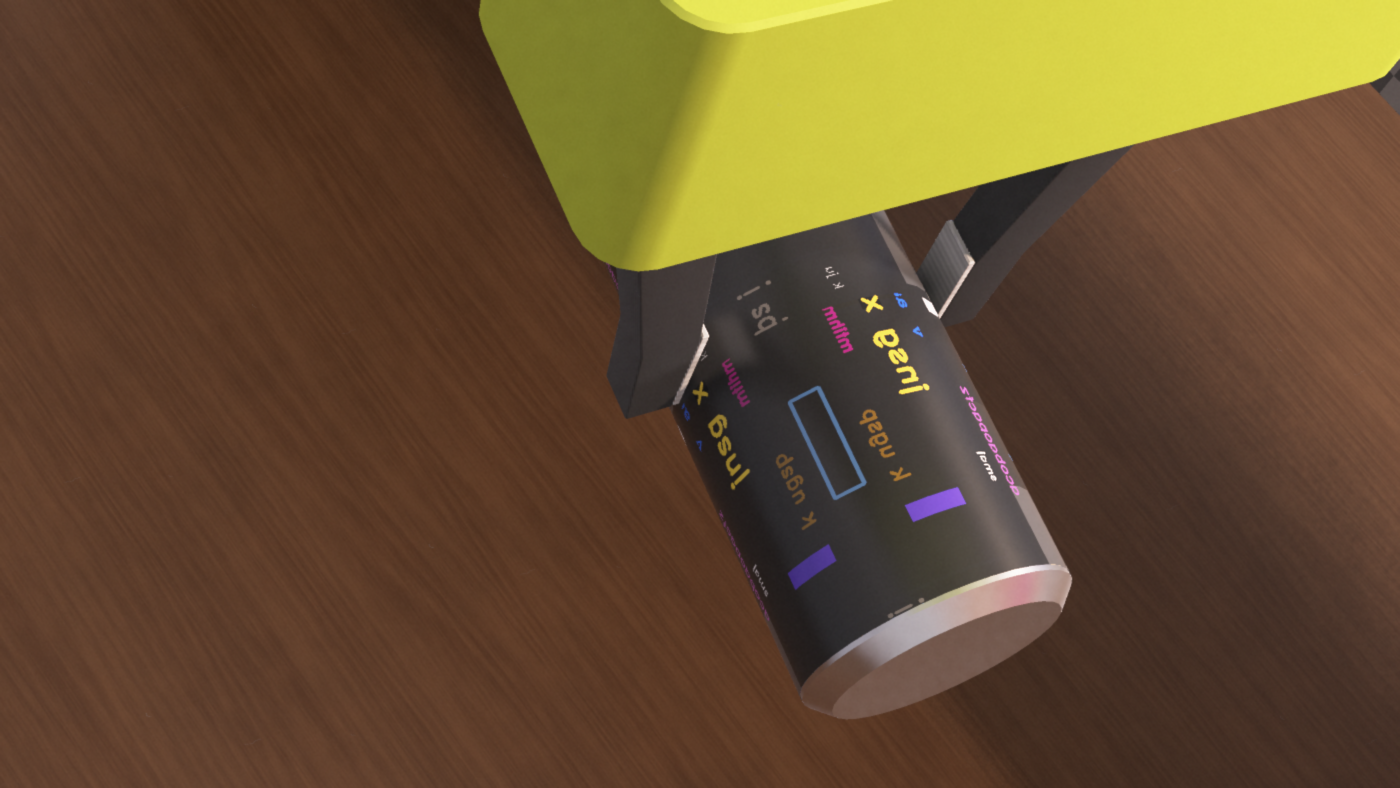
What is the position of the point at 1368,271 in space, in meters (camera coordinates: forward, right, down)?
(1.627, 0.490, -0.090)

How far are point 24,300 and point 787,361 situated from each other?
1.09 metres

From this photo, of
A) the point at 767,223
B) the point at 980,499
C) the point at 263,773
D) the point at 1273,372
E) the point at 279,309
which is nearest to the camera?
the point at 767,223

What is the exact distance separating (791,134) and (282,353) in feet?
3.79

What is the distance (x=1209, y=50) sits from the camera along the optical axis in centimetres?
31.2

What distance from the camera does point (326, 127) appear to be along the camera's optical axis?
149.2 centimetres

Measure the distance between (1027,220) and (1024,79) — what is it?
0.336 ft

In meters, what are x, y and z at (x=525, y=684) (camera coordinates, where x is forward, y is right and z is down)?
(1.338, -0.105, 0.175)

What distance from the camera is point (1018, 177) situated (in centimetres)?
39.2

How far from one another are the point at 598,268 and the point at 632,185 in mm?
1204

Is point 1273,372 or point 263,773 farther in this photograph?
point 1273,372

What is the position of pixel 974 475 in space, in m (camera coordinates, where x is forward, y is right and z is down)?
(0.385, 0.048, 0.014)

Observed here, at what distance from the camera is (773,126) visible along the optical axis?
0.916 feet

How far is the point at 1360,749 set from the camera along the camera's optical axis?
4.724 feet

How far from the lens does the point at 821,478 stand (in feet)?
1.26

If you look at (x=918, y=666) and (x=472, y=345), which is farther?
(x=472, y=345)

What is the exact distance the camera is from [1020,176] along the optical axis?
0.39 meters

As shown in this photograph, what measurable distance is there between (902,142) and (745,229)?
2.4 centimetres

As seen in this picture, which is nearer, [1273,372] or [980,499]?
[980,499]

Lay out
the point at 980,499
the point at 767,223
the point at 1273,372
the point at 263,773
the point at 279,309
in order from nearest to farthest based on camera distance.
1. the point at 767,223
2. the point at 980,499
3. the point at 263,773
4. the point at 279,309
5. the point at 1273,372

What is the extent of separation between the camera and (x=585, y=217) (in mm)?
297

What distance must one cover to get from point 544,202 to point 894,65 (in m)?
1.23

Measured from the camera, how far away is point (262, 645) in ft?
4.31
